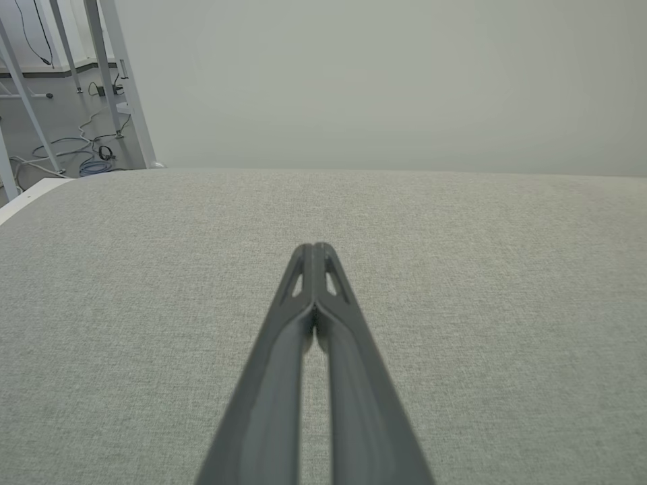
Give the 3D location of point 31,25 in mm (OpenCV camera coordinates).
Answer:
(-2101, -1570, 2081)

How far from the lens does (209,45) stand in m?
0.56

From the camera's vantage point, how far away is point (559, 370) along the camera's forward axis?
0.734 feet

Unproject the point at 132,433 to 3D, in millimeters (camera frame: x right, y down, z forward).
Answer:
(-108, 109, 180)

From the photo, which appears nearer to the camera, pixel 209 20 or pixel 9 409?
pixel 9 409

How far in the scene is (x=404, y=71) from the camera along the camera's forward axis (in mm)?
574

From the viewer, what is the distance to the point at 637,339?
24.6 centimetres

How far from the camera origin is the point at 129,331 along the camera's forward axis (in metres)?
0.23

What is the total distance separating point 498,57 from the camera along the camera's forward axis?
55.4cm

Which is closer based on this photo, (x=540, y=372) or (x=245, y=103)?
(x=540, y=372)

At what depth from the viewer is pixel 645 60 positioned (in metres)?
0.54

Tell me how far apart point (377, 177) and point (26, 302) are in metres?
0.40

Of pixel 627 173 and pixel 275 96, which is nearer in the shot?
pixel 275 96

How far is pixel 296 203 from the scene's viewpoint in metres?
0.37

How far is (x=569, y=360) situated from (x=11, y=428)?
0.35 meters

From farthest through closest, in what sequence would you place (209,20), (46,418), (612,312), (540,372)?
(209,20) > (612,312) > (540,372) > (46,418)

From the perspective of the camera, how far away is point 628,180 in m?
0.49

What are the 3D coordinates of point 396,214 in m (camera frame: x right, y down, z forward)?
(0.078, -0.031, 0.357)

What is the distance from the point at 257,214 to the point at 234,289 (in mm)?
109

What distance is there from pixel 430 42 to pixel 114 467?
0.66 m

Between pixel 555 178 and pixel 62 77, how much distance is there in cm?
327.8

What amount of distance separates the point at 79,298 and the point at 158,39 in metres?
0.52

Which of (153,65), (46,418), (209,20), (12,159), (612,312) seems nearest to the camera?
(46,418)
